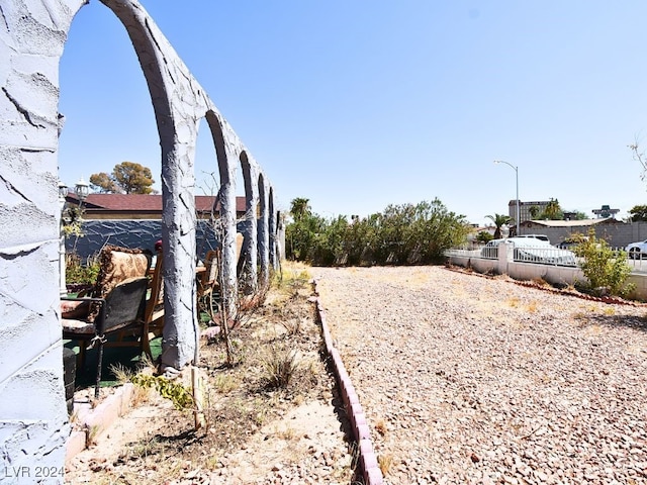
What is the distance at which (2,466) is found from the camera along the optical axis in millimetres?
1386

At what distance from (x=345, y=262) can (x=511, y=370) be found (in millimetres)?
16781

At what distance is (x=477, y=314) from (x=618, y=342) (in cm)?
223

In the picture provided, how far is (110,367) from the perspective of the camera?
3.43m

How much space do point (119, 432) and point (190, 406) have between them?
0.56 m

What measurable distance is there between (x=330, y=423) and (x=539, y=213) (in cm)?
6821

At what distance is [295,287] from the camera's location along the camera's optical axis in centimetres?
929

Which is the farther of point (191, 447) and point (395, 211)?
point (395, 211)

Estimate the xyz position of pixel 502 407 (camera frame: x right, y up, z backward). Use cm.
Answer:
(164, -151, -315)

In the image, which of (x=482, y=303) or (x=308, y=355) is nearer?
(x=308, y=355)

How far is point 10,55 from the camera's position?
1470 mm

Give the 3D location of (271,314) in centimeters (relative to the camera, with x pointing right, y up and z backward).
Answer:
(-91, -126, -600)

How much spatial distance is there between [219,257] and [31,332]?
327 cm

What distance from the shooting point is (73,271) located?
29.5 feet

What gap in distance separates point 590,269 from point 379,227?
12351 millimetres

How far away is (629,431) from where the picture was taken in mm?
2744

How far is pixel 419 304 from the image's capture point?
7973 millimetres

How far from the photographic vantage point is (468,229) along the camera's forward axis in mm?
20844

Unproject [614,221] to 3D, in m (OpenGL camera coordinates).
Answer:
(33.62, 2.40, -39.88)

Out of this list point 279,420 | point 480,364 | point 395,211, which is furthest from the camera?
point 395,211

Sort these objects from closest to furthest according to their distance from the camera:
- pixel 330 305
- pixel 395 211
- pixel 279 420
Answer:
pixel 279 420 → pixel 330 305 → pixel 395 211

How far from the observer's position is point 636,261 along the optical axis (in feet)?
30.7

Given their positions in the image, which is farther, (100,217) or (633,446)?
(100,217)
